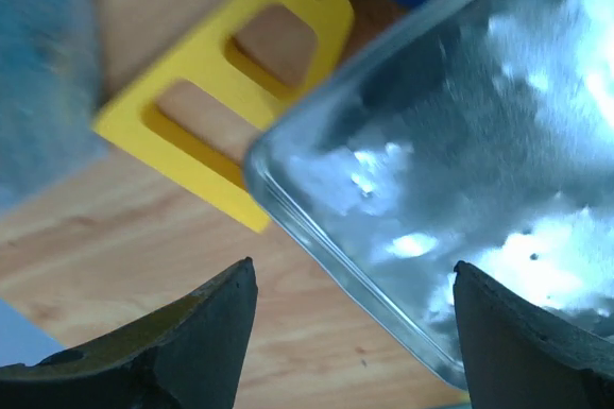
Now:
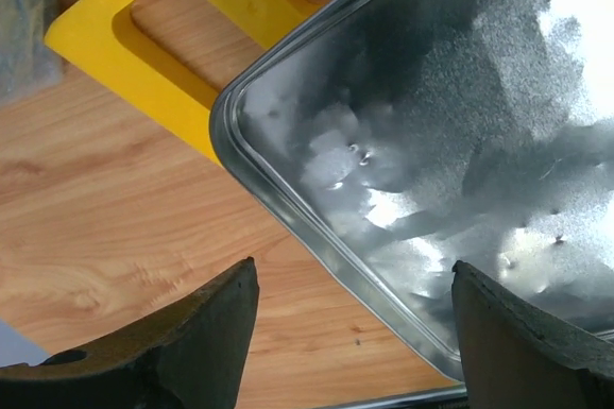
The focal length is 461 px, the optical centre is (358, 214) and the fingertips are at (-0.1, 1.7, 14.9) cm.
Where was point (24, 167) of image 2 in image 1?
[81, 221]
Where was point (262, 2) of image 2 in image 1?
[248, 94]
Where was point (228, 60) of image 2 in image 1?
[230, 133]
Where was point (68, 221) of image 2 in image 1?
[115, 263]
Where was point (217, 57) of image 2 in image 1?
[221, 132]
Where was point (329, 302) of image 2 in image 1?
[336, 326]
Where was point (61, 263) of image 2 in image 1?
[111, 299]
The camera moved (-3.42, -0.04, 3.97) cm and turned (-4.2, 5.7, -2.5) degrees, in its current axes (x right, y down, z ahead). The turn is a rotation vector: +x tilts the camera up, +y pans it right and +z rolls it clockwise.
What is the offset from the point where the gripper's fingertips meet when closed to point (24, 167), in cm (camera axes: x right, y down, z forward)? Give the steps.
Match in image 1: (81, 221)
Lens distortion: small
Without the rotation = (81, 221) rotated by (4.2, -5.7, 2.5) degrees = (14, 172)
Disparity in x = 14 − 24 = -10 px
Pixels from centre = 14 − 358 = -344 px
Depth = (focal length × move right − pixels from centre × move ahead) / disparity = (461 × (-3.42) − (-344) × 3.97) / (-10) = (-1576.62 − (-1365.68)) / (-10) = -210.94 / (-10) = 21.1 cm
Right of the camera ≈ -15.5 cm
Down from the camera ≈ -2.2 cm
Offset = (right, down, depth) − fingertips = (-15.5, -2.2, 21.1) − (-0.1, 1.7, 14.9) = (-15.4, -3.9, 6.2) cm
Would closing now pinch that exact spot? no
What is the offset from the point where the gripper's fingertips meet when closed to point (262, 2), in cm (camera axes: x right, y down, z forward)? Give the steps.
Match in image 1: (248, 94)
Lens distortion: small
Without the rotation = (248, 94) rotated by (4.2, -5.7, 2.5) degrees = (201, 47)
Disparity in x = 201 − 262 = -61 px
Pixels from centre = 201 − 358 = -157 px
Depth = (focal length × move right − pixels from centre × move ahead) / disparity = (461 × (-3.42) − (-157) × 3.97) / (-61) = (-1576.62 − (-623.29)) / (-61) = -953.33 / (-61) = 15.6 cm
Right of the camera = (x − centre x) × depth / focal length = (262 − 358) × 15.6 / 461 = -3.2 cm
Down from the camera = (y − centre y) × depth / focal length = (2 − 214) × 15.6 / 461 = -7.2 cm
Offset = (right, down, depth) − fingertips = (-3.2, -7.2, 15.6) − (-0.1, 1.7, 14.9) = (-3.1, -8.9, 0.7) cm
Would closing now pinch that exact spot? no
